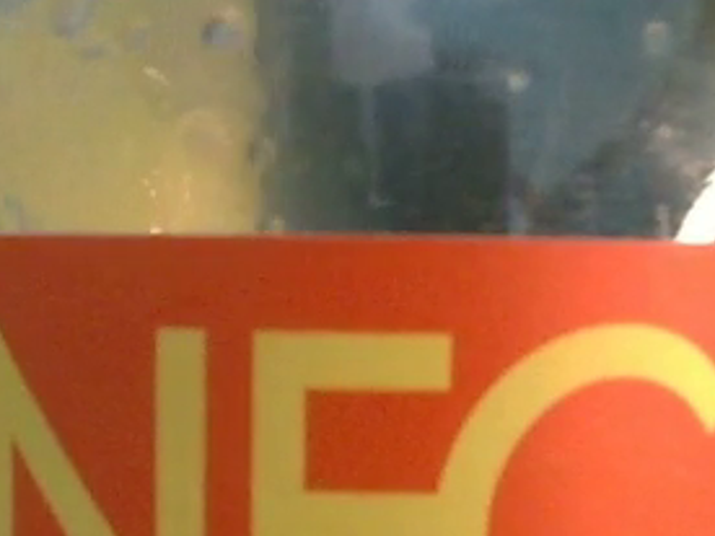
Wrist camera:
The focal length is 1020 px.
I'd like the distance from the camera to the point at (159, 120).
approximately 52 mm

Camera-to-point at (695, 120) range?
approximately 54 mm

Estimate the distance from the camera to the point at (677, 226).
approximately 52 mm

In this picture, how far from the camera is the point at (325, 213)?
approximately 50 mm

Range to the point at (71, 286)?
approximately 49 mm

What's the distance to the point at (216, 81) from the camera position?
approximately 52 mm

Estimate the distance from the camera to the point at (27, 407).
approximately 50 mm

